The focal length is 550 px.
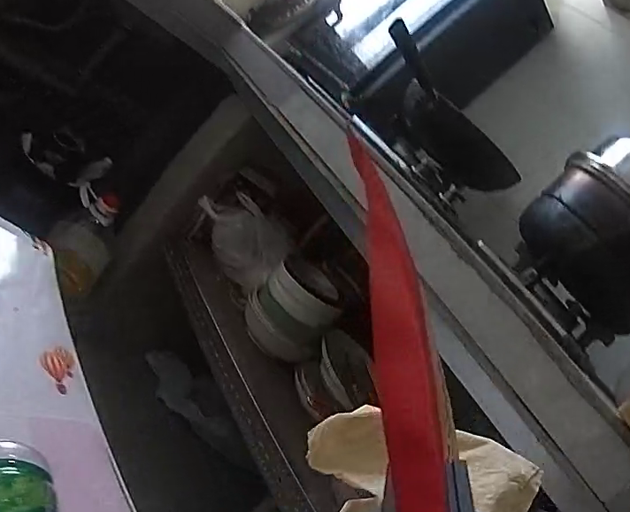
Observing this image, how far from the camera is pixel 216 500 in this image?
3.649 ft

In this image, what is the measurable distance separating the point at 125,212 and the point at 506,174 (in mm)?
863

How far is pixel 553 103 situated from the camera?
50.79 inches

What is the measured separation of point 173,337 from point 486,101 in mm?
1035

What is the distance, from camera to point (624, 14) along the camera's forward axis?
1.261 meters

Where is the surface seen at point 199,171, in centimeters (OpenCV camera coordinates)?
(-24.5, -18.1, 112.3)

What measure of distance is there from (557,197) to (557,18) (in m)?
0.931

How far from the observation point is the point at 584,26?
1320 mm

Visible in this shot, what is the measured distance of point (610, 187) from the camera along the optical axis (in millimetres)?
702

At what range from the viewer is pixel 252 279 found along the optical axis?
110.6 cm

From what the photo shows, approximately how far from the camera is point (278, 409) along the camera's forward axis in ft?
2.914

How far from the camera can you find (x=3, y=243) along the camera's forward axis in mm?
506

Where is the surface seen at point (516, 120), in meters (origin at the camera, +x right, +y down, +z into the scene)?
(0.507, -0.370, 1.328)

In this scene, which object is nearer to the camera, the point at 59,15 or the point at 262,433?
the point at 262,433

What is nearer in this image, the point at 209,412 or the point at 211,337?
the point at 211,337

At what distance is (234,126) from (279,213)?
22.6cm

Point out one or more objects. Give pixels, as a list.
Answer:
- red snack bag (409, 376)

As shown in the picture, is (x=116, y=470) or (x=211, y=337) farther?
(x=211, y=337)
